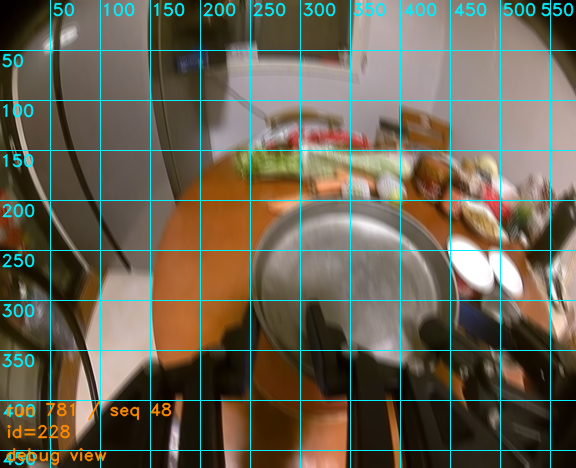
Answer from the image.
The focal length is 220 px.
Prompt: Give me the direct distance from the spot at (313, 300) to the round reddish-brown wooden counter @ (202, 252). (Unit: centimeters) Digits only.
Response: 23.4

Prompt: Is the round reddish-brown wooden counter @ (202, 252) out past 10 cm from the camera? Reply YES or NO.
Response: YES

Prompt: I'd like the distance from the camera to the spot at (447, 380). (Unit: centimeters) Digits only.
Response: 18.9

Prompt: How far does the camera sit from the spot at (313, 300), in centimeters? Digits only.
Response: 13.3

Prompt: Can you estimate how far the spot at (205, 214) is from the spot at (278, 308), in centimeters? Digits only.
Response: 30.6

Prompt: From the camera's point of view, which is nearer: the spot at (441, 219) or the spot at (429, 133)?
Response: spot at (441, 219)

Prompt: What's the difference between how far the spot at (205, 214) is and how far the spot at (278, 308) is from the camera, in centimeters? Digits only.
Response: 25.2

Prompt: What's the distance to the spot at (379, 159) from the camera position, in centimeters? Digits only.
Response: 43.8

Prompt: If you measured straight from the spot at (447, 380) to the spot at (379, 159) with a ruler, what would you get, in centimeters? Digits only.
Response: 45.0

